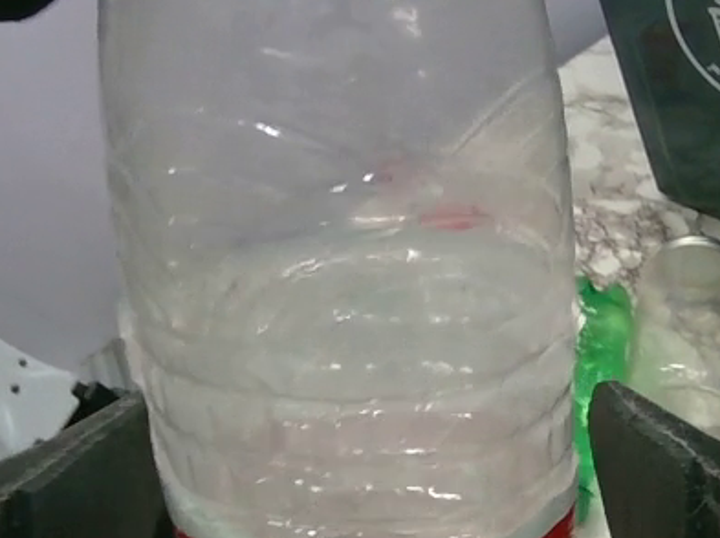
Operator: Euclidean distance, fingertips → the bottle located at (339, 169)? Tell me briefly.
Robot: Measured at the fingertips, my distance to the bottle located at (339, 169) is 2.7 in.
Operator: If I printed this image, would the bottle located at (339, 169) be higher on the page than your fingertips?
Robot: Yes.
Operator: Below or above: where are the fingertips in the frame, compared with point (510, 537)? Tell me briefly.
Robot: In the frame, the fingertips are above point (510, 537).
